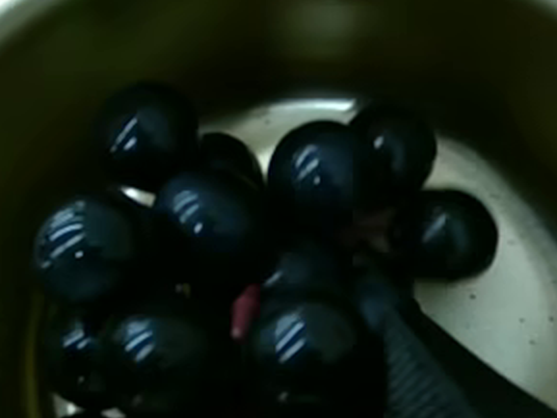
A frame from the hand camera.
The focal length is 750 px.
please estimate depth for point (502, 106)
14.3 centimeters

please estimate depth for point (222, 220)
12.1 centimeters

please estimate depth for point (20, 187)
14.7 centimeters

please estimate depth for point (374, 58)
15.0 centimeters

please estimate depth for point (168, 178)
13.0 centimeters

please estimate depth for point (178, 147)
13.1 centimeters

